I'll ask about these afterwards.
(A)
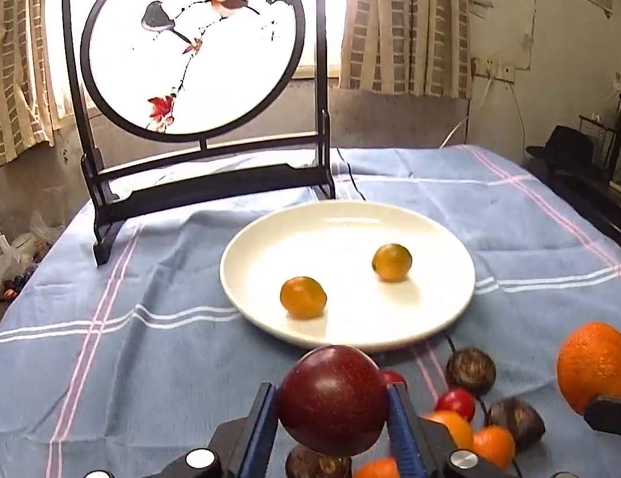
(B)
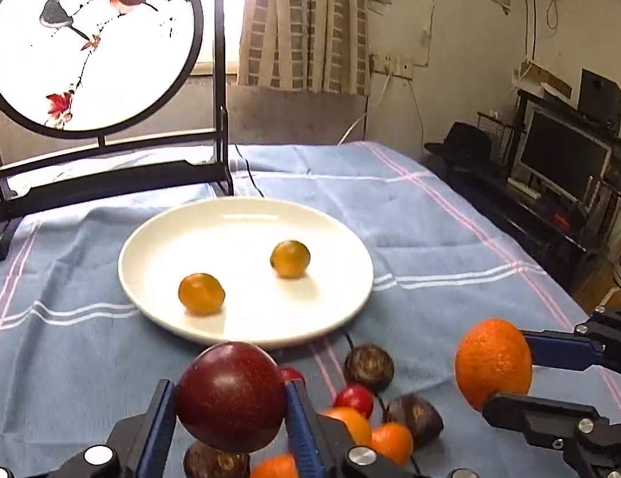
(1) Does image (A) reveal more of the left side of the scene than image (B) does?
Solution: yes
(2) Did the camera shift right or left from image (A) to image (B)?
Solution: right
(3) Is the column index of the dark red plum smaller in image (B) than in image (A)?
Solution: yes
